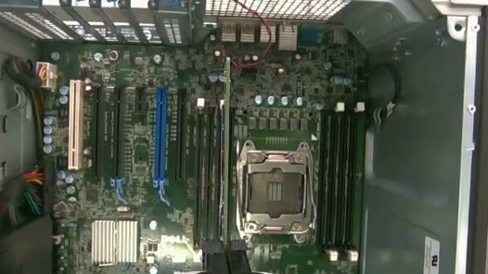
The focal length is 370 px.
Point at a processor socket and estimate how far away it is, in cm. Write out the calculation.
Location: (275, 195)
Opposite edges: (275, 151), (275, 232)
Apparent size = 232 - 151 = 81 px
Real size ≈ 8.1 cm
Distance = focal length × real size / apparent size = 370 × 8.1 / 81 = 37.0 cm
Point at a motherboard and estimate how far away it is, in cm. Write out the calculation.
Location: (177, 147)
Opposite edges: (54, 176), (363, 154)
Apparent size = √((363 - 54)² + (176 - 154)²) = 310 px
Real size ≈ 30.7 cm
Distance = focal length × real size / apparent size = 370 × 30.7 / 310 = 36.6 cm
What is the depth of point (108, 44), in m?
0.359
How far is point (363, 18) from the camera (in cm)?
28.0
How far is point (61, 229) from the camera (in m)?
0.361
